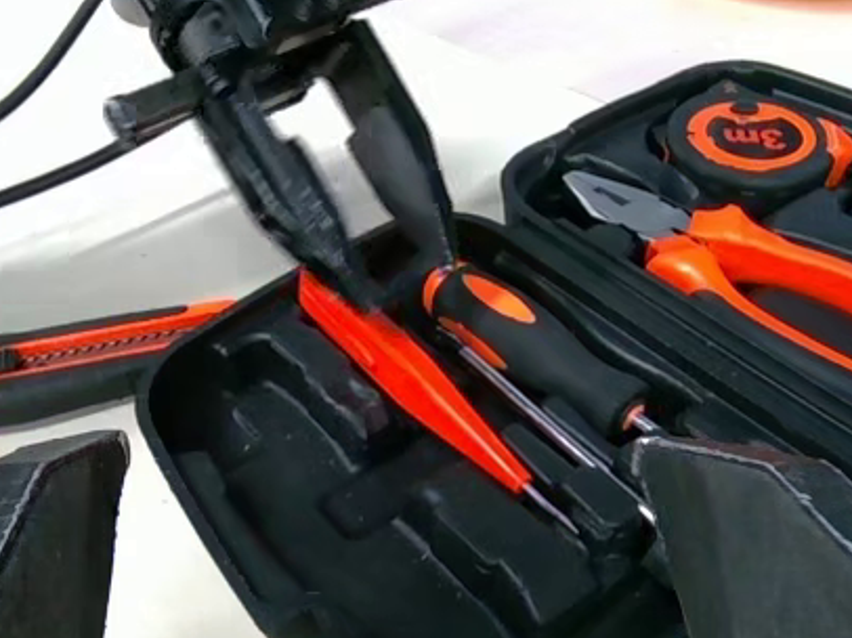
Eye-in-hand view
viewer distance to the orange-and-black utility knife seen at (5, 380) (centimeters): 27.7
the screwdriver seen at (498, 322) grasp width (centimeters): 2.2
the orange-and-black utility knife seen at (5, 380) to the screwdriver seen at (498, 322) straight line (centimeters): 16.0
